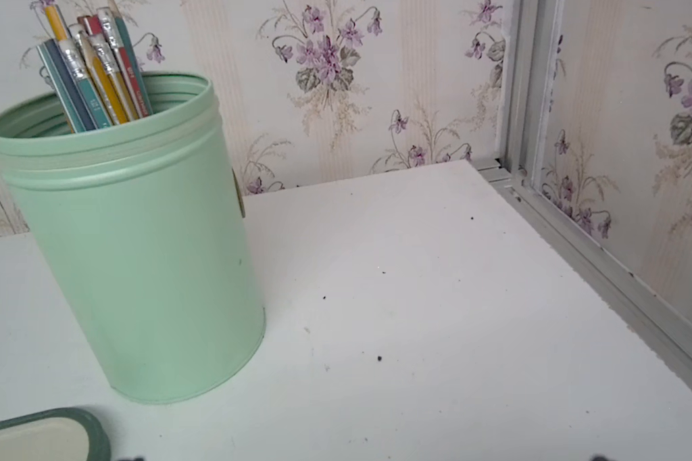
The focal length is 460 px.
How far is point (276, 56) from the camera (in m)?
0.472
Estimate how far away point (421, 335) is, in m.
0.298
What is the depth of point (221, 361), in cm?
27.2
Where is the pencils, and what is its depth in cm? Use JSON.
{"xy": [96, 68], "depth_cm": 23.2}
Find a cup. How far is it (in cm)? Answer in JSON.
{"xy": [131, 244], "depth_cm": 22.3}
